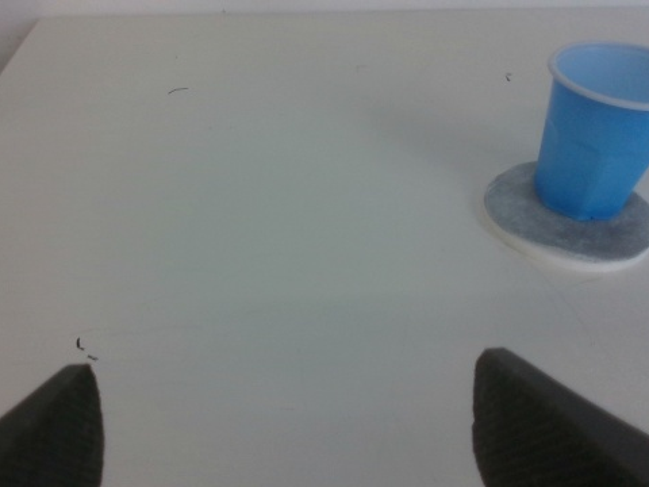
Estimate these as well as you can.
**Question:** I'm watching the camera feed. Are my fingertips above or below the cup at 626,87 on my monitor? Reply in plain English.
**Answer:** In the photo, the fingertips are below the cup at 626,87.

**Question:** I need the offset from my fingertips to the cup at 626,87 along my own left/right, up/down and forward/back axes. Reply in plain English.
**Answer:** Along the gripper's own axes, the cup at 626,87 is offset from the fingertips by 17.6 centimetres right, 2.9 centimetres up and 21.7 centimetres forward.

